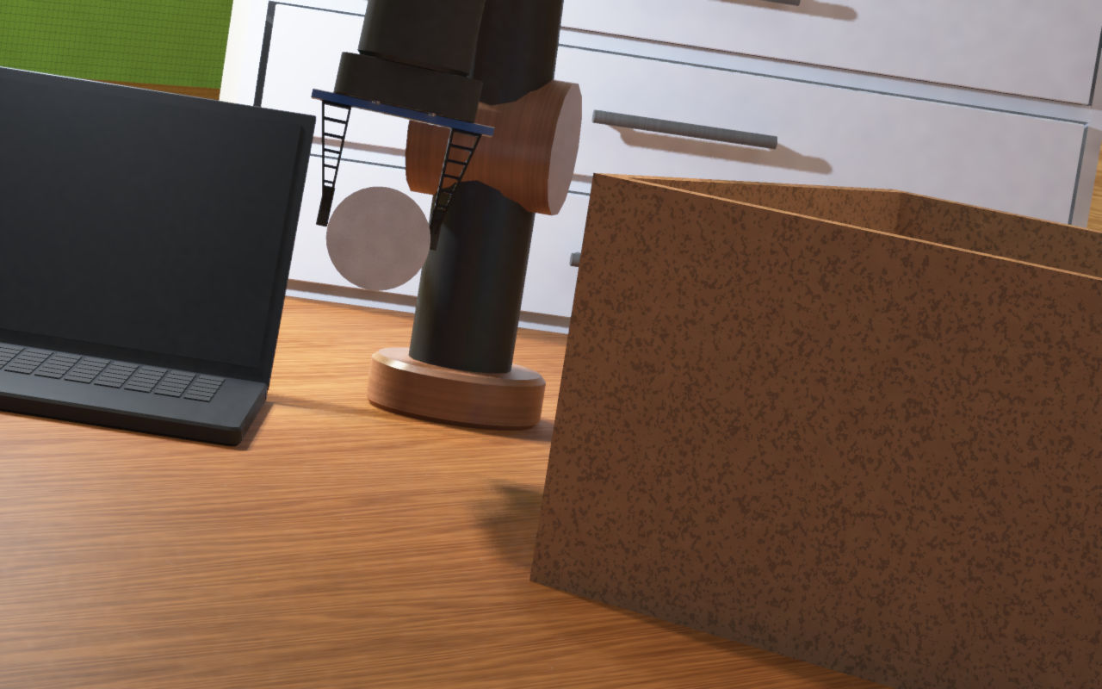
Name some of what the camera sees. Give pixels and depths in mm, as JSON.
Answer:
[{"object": "bottle", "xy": [378, 238], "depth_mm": 2204}]

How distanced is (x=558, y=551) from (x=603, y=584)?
34mm

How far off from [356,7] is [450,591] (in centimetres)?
121.6

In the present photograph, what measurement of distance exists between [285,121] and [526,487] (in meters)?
0.385

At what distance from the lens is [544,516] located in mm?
2036

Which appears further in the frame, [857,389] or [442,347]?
[442,347]

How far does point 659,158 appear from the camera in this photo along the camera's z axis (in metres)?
3.163

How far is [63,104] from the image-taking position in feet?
8.517

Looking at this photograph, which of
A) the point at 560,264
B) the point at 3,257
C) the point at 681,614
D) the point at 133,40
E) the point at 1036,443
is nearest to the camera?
the point at 1036,443

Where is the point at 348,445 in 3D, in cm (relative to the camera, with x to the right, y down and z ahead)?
(-12.7, 6.3, 240.7)

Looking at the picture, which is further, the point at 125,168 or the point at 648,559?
the point at 125,168

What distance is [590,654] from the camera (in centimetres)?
187.2

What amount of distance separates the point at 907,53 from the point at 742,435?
1.270 meters

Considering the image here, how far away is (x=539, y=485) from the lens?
2.368 metres

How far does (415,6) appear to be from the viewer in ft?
7.486

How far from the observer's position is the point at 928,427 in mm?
1893

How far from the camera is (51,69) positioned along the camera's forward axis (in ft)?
17.164

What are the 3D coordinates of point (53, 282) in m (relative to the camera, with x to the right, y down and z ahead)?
(-0.331, -0.041, 2.552)
